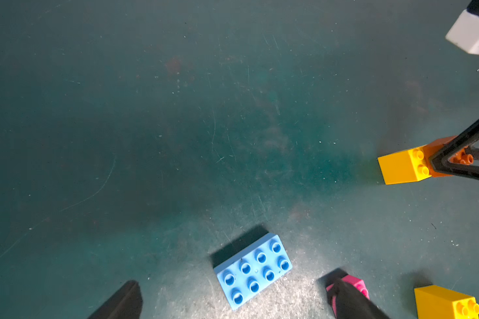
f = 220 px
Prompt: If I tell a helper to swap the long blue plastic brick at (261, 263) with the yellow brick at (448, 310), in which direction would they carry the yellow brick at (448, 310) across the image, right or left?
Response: left

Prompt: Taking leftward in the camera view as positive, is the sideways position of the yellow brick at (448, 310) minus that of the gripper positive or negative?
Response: negative

